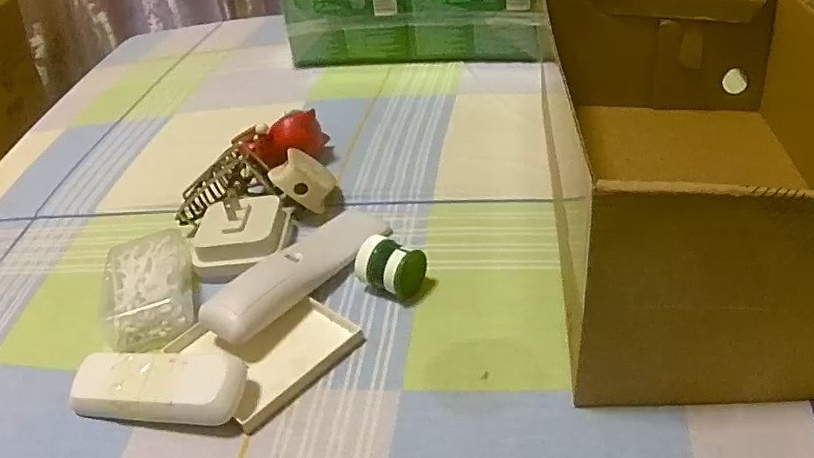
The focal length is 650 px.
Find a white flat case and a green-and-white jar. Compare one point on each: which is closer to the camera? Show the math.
White flat case: pixel (156, 388), depth ≈ 32.7 cm
Green-and-white jar: pixel (389, 263), depth ≈ 38.0 cm
Comparison: 32.7 < 38.0
Closer to the camera: white flat case
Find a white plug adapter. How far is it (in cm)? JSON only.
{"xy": [239, 235], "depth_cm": 41.4}
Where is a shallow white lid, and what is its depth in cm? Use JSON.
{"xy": [300, 360], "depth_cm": 36.4}
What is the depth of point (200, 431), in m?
0.332
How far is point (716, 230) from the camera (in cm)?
23.9
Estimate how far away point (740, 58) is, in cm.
49.1
